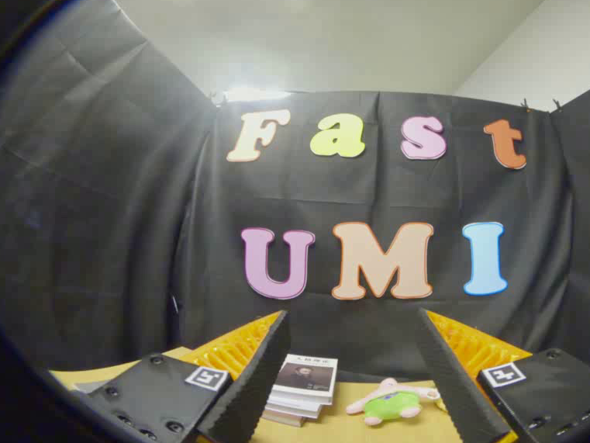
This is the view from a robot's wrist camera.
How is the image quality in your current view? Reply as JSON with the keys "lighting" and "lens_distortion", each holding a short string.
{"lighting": "bright, with a glare near the top left of the back curtain", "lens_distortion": "wide-angle, with a dark curved edge at the left"}

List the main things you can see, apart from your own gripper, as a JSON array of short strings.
["black cloth curtains", "colourful letters", "stack of books", "pink and green toy", "tabletop", "ceiling"]

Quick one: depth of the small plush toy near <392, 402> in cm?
40.7 centimetres

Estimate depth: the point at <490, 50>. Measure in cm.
147.5 centimetres

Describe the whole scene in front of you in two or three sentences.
My two gripper fingers, with yellow inner parts, are open over a light wooden-coloured tabletop. Between them are a small stack of books and a pink and green toy. Behind the table hang black cloth curtains with colourful letters spelling "Fast UMI".

